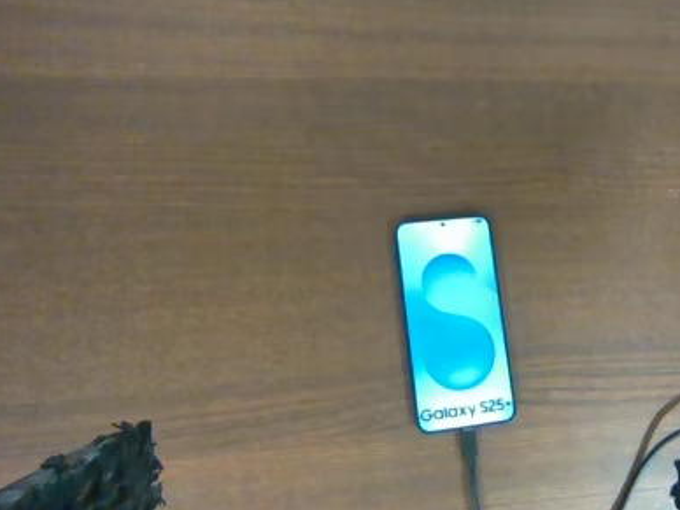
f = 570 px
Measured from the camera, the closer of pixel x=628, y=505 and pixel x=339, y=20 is pixel x=628, y=505.
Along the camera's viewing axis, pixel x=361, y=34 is 47.2 cm out.
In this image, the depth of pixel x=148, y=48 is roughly 46.4 cm.
